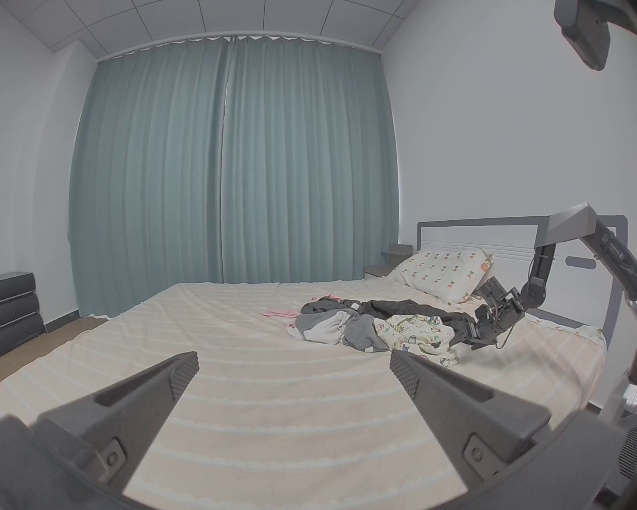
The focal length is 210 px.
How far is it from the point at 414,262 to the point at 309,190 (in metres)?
1.034

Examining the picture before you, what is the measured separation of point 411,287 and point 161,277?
1967 mm

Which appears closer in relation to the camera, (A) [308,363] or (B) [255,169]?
(A) [308,363]

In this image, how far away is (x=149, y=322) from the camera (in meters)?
0.667

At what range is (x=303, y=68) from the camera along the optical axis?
1603 millimetres

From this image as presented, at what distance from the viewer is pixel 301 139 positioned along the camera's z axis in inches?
65.96

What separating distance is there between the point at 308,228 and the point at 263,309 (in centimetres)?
98.7

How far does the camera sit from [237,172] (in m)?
1.557

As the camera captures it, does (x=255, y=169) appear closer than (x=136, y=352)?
No

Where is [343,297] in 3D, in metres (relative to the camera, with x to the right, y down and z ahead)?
(0.141, 0.237, 1.135)

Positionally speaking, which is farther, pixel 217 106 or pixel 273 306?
pixel 217 106

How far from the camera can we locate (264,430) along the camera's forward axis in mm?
301

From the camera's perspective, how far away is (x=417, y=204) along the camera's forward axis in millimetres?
1711

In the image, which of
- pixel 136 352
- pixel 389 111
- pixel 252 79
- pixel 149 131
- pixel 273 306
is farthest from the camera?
pixel 389 111

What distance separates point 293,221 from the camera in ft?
5.695

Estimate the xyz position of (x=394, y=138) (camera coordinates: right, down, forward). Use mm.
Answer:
(804, -1186, 1902)

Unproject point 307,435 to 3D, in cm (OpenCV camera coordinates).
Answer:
(-1.1, 32.8, 30.2)

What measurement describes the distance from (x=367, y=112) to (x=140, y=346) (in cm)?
244.5

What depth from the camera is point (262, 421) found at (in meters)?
0.323

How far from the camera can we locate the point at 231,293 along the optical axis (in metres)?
1.185

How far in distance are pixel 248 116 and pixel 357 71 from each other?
130.9 centimetres

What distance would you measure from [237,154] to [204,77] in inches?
36.17

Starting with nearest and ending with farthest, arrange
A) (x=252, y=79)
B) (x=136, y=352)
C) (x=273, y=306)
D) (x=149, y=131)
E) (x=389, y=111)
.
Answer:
(x=136, y=352) < (x=273, y=306) < (x=149, y=131) < (x=252, y=79) < (x=389, y=111)
